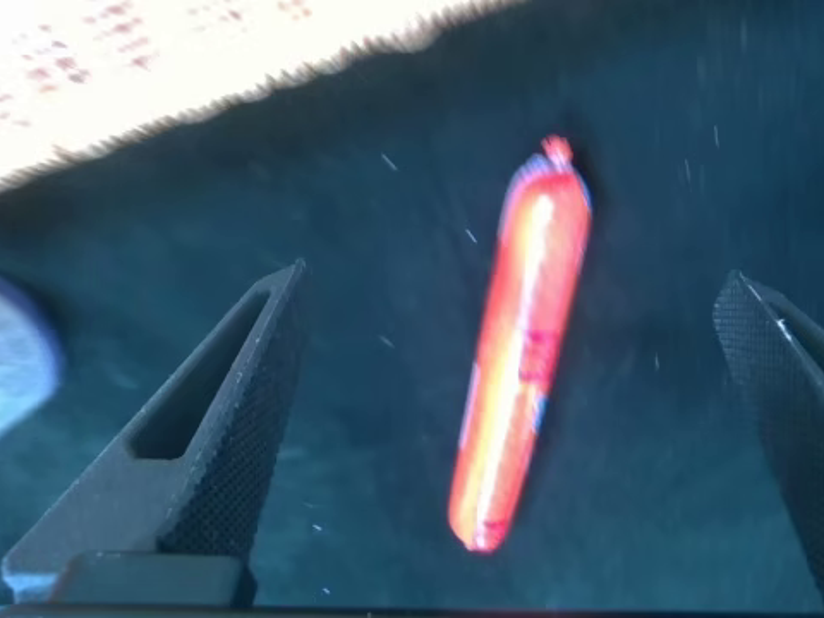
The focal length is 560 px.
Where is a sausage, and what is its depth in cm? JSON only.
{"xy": [522, 344], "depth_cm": 19.6}
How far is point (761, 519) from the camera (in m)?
0.263
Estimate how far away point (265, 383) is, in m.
0.101
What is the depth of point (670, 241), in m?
0.203
